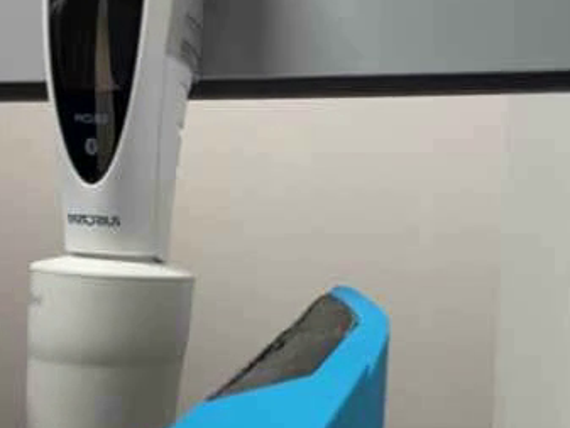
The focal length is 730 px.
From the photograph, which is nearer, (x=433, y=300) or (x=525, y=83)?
(x=525, y=83)

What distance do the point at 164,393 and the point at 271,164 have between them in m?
0.725

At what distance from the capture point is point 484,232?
80.9cm

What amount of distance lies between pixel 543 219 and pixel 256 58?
9.09 inches

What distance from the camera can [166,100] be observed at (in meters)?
0.178

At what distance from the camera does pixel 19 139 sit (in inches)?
39.74

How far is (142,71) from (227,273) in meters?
0.768

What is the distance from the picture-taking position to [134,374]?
16.9 centimetres

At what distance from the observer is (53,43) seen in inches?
6.95

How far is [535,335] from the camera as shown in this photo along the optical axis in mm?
387

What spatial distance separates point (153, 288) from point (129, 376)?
0.020m

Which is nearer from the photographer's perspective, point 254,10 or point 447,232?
point 254,10

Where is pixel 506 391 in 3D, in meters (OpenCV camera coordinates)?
(0.140, 0.113, 0.452)

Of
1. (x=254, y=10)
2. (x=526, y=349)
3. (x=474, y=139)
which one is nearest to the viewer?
(x=254, y=10)

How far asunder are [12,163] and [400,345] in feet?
1.835

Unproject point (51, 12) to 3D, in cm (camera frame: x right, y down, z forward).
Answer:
(-5.2, -4.5, 17.6)

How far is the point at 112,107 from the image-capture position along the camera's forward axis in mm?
174

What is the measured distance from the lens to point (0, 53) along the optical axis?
0.224 metres

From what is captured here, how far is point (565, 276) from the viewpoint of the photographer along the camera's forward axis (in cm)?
33.5

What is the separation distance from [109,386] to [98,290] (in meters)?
0.022

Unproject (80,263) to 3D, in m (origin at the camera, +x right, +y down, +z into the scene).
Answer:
(-0.046, 0.011, 0.173)

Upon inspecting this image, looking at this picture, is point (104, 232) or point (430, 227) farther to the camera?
point (430, 227)

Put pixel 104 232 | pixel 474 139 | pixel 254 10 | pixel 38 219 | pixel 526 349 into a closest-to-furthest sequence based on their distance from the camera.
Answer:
pixel 104 232 < pixel 254 10 < pixel 526 349 < pixel 474 139 < pixel 38 219
